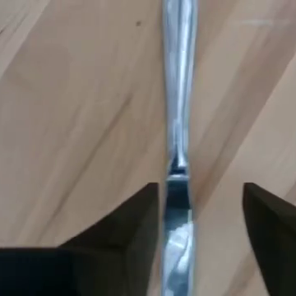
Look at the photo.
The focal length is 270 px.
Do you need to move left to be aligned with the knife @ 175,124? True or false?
true
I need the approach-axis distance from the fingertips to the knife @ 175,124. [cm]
about 4.9 centimeters
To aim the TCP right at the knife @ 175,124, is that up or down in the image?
up
